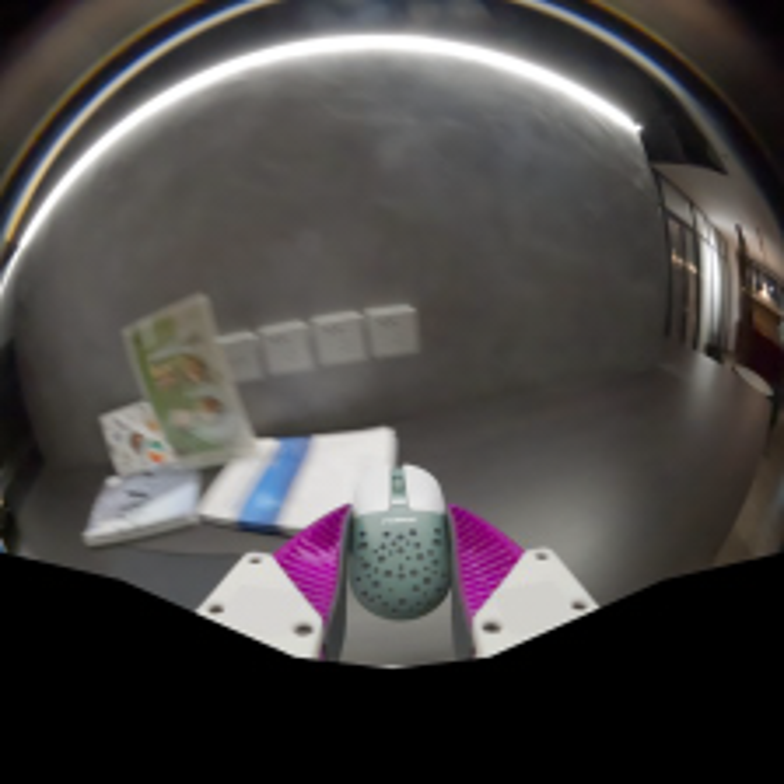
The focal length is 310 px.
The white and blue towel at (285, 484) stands 3 cm high.
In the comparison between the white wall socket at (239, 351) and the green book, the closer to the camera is the green book.
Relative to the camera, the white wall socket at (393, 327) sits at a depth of 57 cm.
